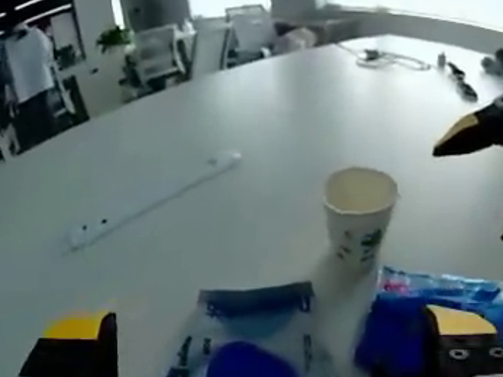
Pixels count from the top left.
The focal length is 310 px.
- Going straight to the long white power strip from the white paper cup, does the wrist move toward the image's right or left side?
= left
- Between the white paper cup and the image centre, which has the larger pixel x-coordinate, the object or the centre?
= the object
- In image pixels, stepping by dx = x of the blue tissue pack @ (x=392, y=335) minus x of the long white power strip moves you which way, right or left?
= right
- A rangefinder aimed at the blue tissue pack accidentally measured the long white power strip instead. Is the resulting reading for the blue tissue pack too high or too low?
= too high
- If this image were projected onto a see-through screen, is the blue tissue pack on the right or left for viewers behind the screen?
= left
